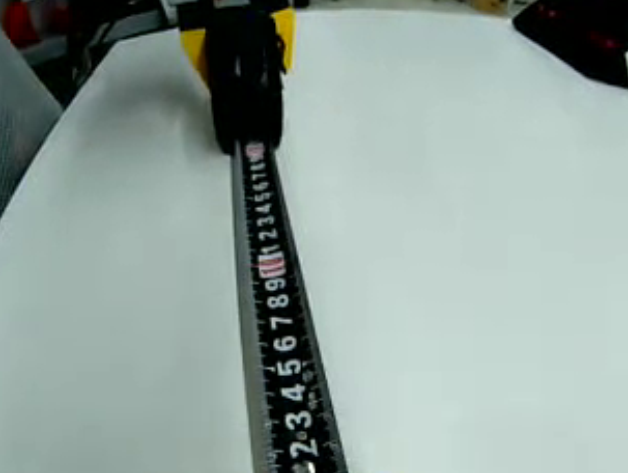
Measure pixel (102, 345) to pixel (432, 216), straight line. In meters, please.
~0.170 m
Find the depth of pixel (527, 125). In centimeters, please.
~30.8 cm
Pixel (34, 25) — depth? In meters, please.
~0.924 m
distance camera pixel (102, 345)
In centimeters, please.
~16.4 cm
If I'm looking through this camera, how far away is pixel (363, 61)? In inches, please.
~15.6 in
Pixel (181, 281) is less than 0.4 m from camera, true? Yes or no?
Yes
